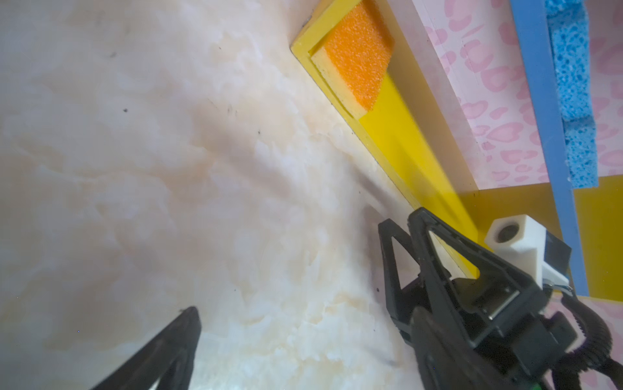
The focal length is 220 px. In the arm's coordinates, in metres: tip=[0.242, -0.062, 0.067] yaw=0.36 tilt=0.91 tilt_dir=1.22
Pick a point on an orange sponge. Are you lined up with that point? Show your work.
Orange sponge: at (351, 56)
Where the gripper would land, going straight down: (239, 293)
Gap right in the image ≈ 0.077 m
Gap up in the image ≈ 0.180 m
Image right, in the arm's axes = (cos(yaw), sin(yaw)) = (cos(0.36), sin(0.36)) = (0.936, 0.352)
Image up, in the arm's axes = (-sin(yaw), cos(yaw)) = (-0.352, 0.936)
Move = gap right × image right + gap up × image up = 0.077 × (0.936, 0.352) + 0.180 × (-0.352, 0.936) = (0.009, 0.196) m
New position = tip + move = (0.242, -0.062) + (0.009, 0.196) = (0.251, 0.134) m
Distance to move = √(0.009² + 0.196²) = 0.196 m
Lined up (within 0.02 m)? 0.196 ≥ 0.02, so no
